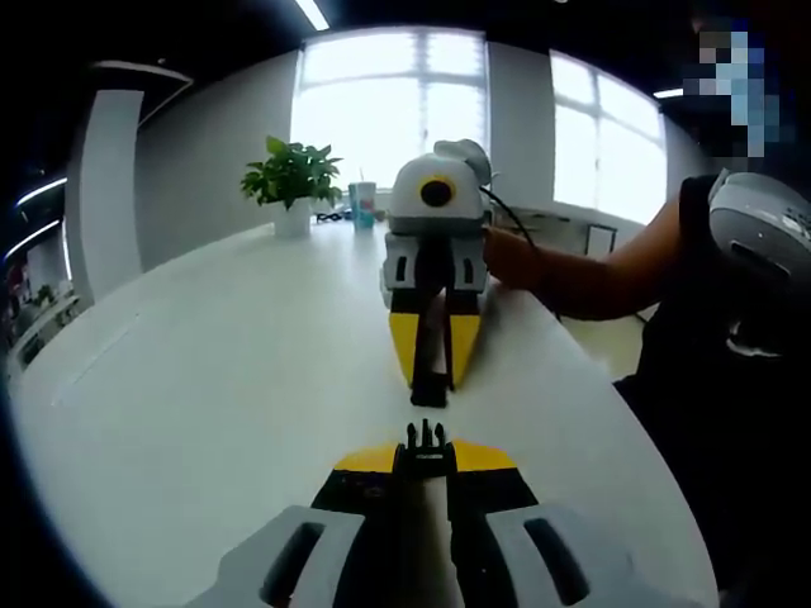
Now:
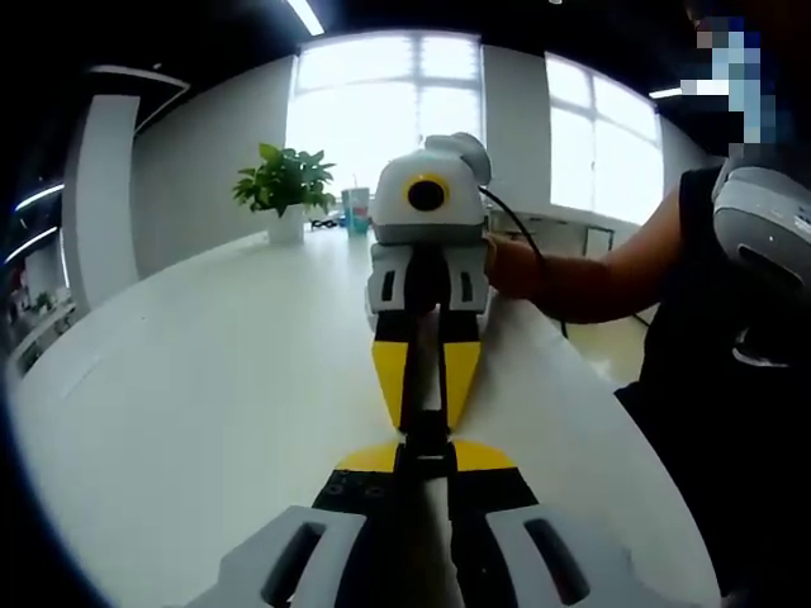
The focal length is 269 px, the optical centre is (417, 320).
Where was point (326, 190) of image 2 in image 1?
[332, 184]
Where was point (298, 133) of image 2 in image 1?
[303, 128]
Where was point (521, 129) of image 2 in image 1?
[525, 127]
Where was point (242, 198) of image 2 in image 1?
[249, 191]
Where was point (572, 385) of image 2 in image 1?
[566, 362]
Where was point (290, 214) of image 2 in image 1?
[297, 207]
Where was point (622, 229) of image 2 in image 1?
[625, 228]
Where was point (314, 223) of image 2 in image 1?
[320, 216]
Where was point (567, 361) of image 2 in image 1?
[562, 341]
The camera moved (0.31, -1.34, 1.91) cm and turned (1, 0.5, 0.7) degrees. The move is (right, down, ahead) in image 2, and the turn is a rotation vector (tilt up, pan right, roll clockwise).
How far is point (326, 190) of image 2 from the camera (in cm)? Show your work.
Same point in image 1: (332, 184)
Lens distortion: too large to triangulate
Depth by eye ≈ 76.4 cm
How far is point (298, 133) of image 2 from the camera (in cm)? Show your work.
Same point in image 1: (303, 128)
Lens distortion: too large to triangulate
Depth by eye ≈ 180.1 cm
